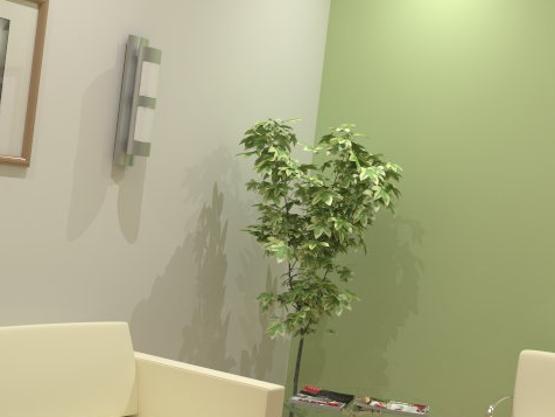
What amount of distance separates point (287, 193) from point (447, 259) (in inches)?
39.0

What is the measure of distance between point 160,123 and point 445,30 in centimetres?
169

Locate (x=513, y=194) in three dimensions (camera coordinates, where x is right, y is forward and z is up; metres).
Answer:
(1.22, 5.29, 0.07)

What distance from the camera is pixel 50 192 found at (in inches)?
174

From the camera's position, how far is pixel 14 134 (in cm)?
422

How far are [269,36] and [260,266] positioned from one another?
1249mm

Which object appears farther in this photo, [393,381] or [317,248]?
[393,381]

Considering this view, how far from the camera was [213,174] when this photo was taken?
5.28m

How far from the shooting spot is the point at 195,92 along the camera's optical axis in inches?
201

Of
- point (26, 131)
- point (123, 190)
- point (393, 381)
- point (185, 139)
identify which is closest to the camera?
point (26, 131)

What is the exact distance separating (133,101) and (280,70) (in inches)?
49.5

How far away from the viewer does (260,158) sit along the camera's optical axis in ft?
17.1

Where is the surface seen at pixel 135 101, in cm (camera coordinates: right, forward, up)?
(-62, 462, 47)

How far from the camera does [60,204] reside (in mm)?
4461

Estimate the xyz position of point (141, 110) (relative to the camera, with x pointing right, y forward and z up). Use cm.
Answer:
(-60, 462, 43)

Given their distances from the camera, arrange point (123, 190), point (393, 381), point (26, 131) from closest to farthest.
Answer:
1. point (26, 131)
2. point (123, 190)
3. point (393, 381)

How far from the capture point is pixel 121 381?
14.1 feet

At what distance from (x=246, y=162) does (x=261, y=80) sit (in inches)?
17.8

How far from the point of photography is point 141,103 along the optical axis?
4.61 m

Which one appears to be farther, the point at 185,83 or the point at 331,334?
the point at 331,334

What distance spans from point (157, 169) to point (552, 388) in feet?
7.08

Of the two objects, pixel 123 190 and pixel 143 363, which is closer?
pixel 143 363

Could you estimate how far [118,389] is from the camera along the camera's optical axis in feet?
14.0
